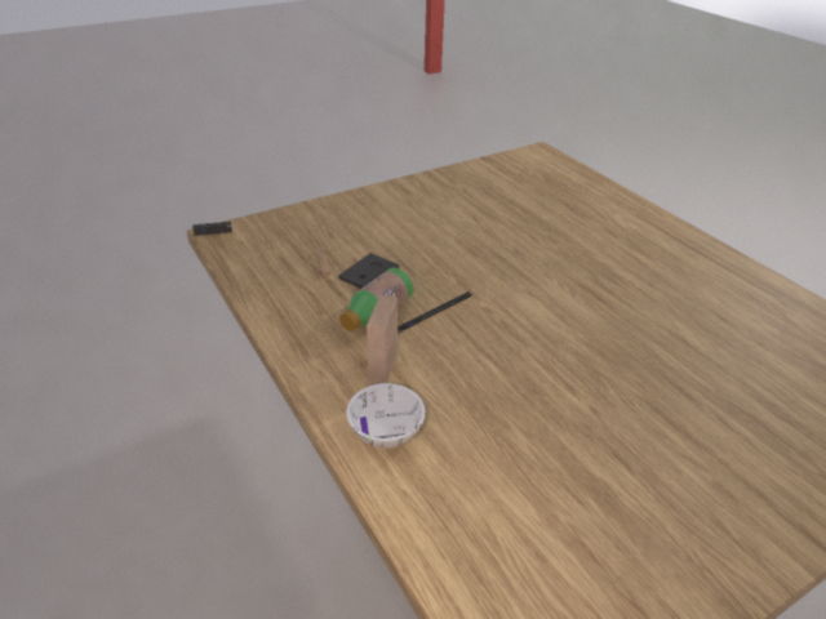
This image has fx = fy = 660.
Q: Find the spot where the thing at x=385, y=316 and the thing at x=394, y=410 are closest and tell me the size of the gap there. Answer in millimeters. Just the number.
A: 22
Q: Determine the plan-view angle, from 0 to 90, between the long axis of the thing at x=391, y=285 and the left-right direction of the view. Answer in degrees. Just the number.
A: 54
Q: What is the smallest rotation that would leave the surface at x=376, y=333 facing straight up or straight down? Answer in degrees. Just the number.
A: 88
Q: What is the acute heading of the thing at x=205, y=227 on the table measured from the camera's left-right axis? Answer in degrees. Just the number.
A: 12
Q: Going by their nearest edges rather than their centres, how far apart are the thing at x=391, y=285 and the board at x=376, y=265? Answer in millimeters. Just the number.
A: 24
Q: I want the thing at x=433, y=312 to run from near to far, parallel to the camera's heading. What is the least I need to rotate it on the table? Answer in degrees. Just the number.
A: 50
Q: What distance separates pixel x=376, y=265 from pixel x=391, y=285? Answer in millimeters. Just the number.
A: 137
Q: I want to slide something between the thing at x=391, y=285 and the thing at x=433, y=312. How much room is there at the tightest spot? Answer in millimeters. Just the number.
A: 18
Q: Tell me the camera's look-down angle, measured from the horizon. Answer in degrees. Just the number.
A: 38
